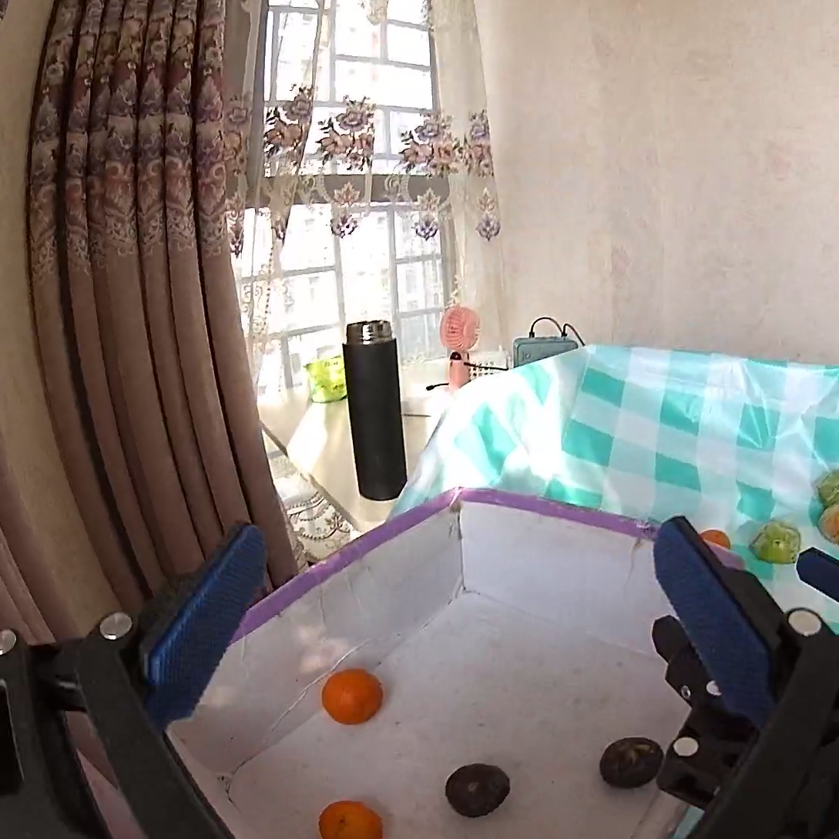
Input: Treated as a south-up map, would the dark fruit at pixel (478, 789) lie to the south of the black flask?
Output: no
Input: If a depth cutoff kept only the closer of the black flask and the pink fan, would the black flask be kept?
Output: yes
